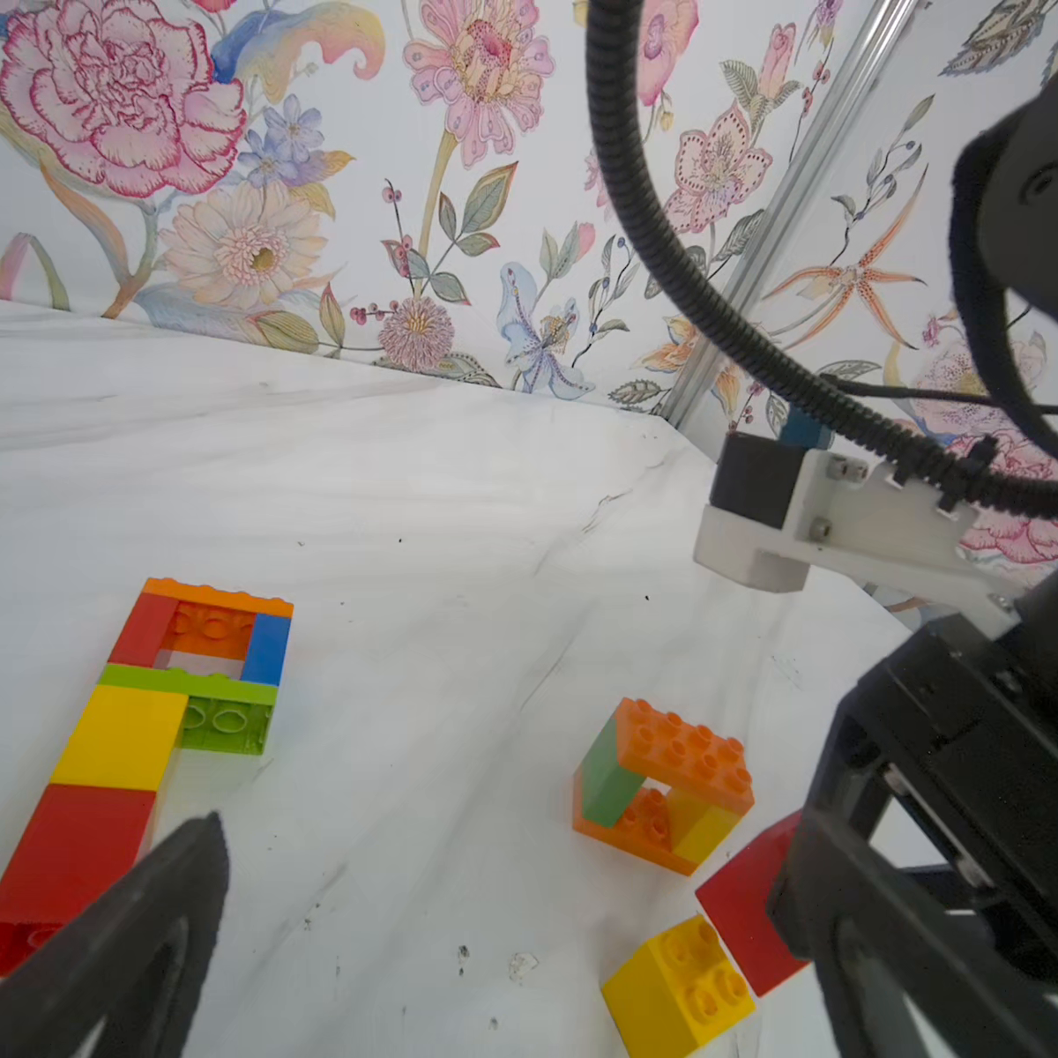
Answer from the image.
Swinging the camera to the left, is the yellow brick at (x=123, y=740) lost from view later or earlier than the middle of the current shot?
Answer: later
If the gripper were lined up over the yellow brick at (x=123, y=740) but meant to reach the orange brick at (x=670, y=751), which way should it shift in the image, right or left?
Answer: right
